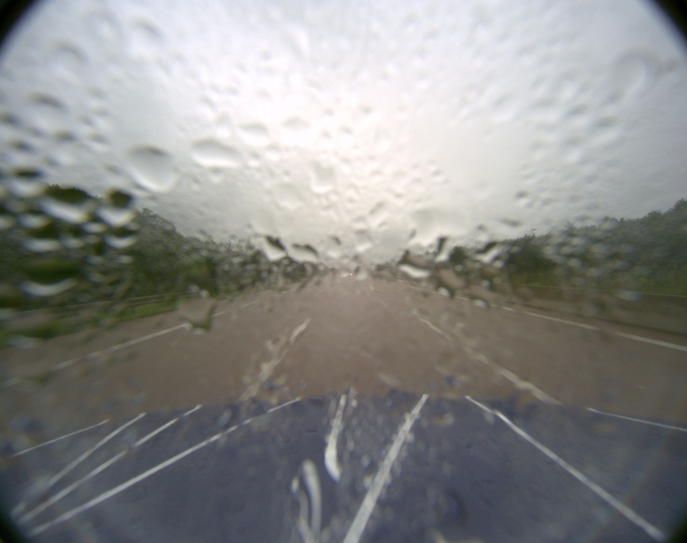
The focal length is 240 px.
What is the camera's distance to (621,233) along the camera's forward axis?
48449 mm

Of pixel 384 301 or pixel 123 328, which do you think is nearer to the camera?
pixel 123 328

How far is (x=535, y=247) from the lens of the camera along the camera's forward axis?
73.2 metres

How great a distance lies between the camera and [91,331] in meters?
7.57

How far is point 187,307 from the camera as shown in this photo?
12.3m

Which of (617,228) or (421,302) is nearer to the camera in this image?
(421,302)

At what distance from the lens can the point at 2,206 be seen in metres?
22.3

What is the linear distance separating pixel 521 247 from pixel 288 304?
8743 cm

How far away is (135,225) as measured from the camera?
30325 mm

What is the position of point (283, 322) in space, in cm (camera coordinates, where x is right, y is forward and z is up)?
(-209, 827, -166)

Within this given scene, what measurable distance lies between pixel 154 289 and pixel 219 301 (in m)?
21.8

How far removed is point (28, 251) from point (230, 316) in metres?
27.2

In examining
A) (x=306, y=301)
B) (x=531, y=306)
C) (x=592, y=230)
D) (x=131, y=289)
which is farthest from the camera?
(x=592, y=230)

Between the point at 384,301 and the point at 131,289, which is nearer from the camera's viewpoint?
the point at 384,301

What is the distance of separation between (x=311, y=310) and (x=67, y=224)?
28.3 meters

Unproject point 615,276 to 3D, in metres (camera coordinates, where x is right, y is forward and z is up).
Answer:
(7.82, 6.96, -0.07)

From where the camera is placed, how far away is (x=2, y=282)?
57.8 feet

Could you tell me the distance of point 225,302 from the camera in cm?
1481

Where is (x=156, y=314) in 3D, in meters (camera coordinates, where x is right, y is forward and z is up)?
(-7.94, 10.19, -1.70)

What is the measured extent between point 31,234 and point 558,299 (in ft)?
121

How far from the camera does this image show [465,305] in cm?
1049

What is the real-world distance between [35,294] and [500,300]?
96.7ft

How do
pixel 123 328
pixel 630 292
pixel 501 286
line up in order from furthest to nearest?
pixel 501 286 > pixel 123 328 > pixel 630 292
